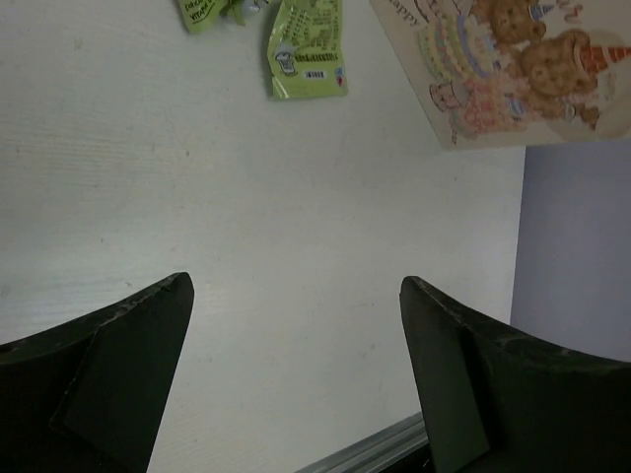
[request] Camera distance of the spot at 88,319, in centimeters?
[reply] 9.7 cm
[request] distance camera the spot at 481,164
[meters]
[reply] 0.524 m
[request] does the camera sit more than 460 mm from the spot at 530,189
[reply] yes
